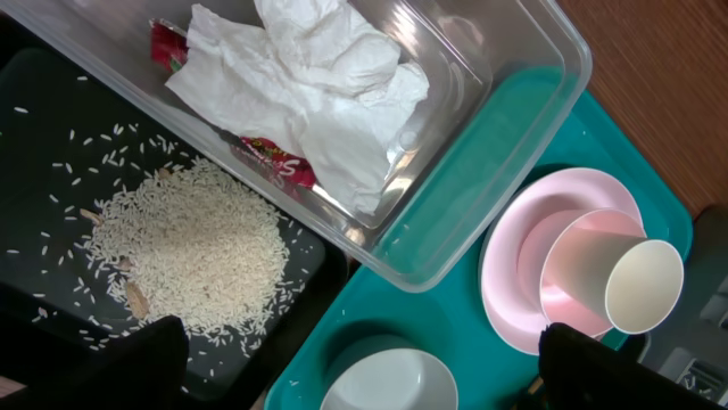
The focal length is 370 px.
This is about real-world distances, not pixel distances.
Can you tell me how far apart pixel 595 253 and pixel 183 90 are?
31.7 centimetres

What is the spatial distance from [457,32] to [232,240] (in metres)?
0.24

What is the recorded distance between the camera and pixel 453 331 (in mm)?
356

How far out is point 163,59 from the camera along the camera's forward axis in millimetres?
226

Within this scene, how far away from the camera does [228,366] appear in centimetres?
30.3

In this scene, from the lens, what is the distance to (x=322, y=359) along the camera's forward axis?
12.79 inches

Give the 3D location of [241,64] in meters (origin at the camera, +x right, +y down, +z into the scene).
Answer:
(-0.073, -0.084, 0.219)

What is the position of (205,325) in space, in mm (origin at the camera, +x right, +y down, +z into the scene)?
(-126, 94, 291)

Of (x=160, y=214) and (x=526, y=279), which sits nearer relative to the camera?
(x=160, y=214)

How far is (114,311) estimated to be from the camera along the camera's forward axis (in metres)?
0.27

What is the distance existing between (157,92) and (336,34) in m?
0.12

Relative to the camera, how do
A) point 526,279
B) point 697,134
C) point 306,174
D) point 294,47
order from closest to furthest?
point 294,47 < point 306,174 < point 526,279 < point 697,134

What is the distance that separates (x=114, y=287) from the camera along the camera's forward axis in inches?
10.52

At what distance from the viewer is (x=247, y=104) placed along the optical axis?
0.23 meters

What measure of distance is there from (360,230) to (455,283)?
112mm

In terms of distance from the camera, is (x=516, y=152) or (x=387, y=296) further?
(x=387, y=296)

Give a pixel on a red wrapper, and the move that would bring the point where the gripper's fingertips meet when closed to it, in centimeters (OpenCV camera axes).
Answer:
(273,160), offset (-6.2, -6.6, 16.0)

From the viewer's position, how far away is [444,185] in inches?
11.73
